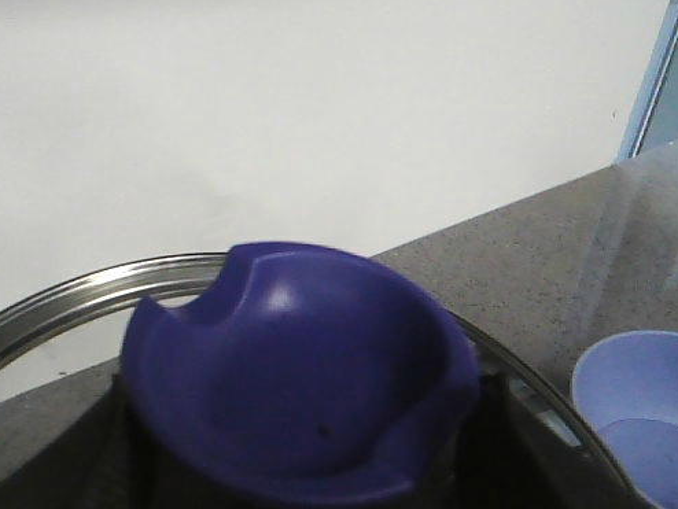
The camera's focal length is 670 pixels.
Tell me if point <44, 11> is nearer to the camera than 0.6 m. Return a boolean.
true

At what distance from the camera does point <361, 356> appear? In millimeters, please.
around 127 mm

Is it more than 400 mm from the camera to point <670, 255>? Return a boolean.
true

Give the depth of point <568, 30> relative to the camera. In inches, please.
around 23.0 in

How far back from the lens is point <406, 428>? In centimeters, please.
around 10.8 cm

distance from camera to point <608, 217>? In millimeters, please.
around 668 mm

